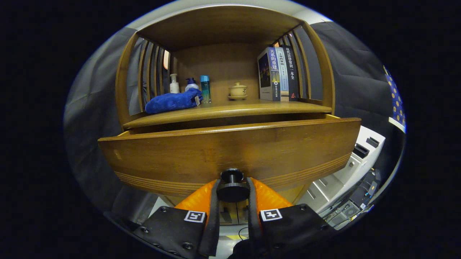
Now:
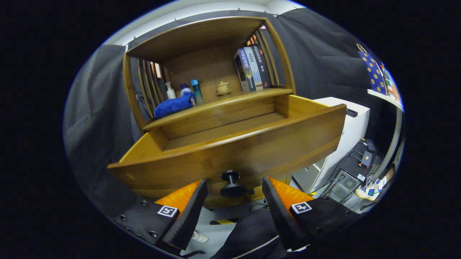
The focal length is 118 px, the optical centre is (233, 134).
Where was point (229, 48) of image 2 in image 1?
[253, 48]
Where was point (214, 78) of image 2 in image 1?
[229, 79]
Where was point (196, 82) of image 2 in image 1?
[206, 78]
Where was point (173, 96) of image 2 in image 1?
[175, 91]
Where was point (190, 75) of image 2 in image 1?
[202, 71]
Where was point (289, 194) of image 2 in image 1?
on the gripper
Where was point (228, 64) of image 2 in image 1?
[249, 66]
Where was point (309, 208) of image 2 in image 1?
on the gripper
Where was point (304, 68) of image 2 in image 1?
hidden
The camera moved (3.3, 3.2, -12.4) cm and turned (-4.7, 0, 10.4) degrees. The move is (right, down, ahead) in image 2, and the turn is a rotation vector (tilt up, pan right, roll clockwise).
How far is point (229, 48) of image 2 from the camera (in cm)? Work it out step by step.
In image 1: (253, 48)
Lens distortion: too large to triangulate
Depth ≈ 52.9 cm
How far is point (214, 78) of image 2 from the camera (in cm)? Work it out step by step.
In image 1: (229, 79)
Lens distortion: too large to triangulate
Depth ≈ 60.8 cm
